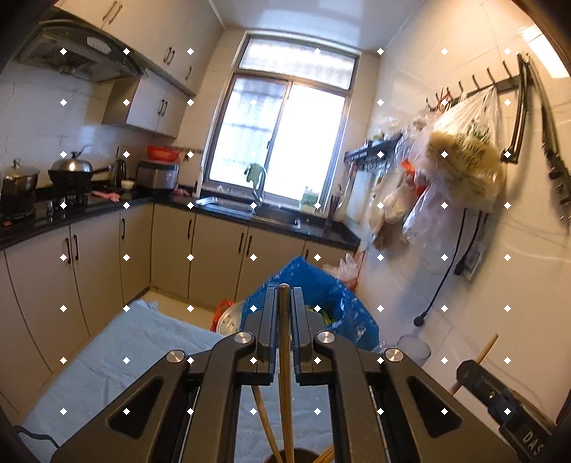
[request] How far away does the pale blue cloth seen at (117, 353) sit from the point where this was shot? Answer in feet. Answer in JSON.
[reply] {"answer_ft": 0.9}
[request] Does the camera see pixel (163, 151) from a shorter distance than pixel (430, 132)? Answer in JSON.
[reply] {"answer": false}
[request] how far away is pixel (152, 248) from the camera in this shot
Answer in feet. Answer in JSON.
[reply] {"answer_ft": 4.7}
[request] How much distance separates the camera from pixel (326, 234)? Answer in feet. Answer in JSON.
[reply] {"answer_ft": 4.9}
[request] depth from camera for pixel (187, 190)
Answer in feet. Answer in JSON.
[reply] {"answer_ft": 5.6}
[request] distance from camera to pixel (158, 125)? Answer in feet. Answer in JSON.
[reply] {"answer_ft": 4.5}
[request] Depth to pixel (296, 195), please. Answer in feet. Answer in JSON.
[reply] {"answer_ft": 6.3}
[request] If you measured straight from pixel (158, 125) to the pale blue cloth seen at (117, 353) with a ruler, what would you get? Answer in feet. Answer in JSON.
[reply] {"answer_ft": 5.6}
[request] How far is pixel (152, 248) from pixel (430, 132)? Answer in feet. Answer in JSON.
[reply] {"answer_ft": 5.6}
